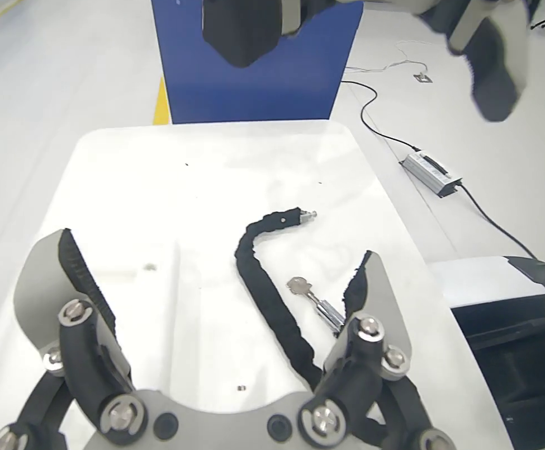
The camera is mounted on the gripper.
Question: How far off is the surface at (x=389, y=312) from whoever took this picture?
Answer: The distance from the camera to the surface at (x=389, y=312) is 3.8 inches.

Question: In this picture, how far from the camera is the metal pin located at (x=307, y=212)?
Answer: By my estimate, the metal pin located at (x=307, y=212) is 17.7 inches from the camera.

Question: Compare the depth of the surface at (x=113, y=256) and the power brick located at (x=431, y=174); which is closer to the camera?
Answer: When the surface at (x=113, y=256) and the power brick located at (x=431, y=174) are compared by distance to the camera, the closer is the surface at (x=113, y=256).

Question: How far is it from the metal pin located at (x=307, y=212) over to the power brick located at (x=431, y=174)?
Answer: Measured point to point, the metal pin located at (x=307, y=212) and the power brick located at (x=431, y=174) are 49.9 inches apart.

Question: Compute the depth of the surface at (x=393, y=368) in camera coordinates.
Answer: The distance from the camera to the surface at (x=393, y=368) comes out to 3.2 inches.

